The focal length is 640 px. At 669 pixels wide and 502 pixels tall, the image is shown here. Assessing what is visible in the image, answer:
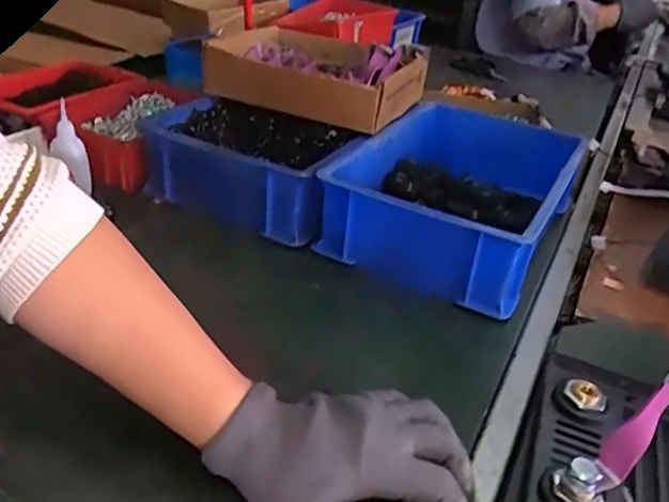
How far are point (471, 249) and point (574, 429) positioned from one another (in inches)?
6.38

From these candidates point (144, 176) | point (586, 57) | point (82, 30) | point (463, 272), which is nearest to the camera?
point (463, 272)

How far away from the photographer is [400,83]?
77.3cm

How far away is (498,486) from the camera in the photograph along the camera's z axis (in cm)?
39.9

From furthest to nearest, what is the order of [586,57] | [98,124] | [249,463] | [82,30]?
[586,57], [82,30], [98,124], [249,463]

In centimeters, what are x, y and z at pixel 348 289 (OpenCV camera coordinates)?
(1.3, 3.6, 58.9)

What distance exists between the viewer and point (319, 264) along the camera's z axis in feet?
2.00

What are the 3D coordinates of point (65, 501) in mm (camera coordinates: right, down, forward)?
(-152, 142, 361)

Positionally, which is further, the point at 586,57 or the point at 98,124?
the point at 586,57

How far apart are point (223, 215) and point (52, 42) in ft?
2.18

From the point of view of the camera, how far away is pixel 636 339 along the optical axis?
544mm

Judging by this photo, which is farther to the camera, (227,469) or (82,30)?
(82,30)

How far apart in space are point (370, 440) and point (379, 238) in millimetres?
232

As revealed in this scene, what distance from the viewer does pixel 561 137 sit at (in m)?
0.73

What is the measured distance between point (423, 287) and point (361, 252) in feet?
0.21

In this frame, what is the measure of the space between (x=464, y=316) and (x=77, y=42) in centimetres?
87.3

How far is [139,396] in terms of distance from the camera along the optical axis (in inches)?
14.88

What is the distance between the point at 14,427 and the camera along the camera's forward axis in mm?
407

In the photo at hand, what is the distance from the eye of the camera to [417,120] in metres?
0.75

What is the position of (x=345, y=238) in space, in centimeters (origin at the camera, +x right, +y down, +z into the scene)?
(1.0, -1.1, 58.0)

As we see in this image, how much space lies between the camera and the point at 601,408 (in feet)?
1.40

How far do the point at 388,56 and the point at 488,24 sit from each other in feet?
3.39

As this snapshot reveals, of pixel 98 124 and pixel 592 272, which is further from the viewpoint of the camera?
pixel 98 124
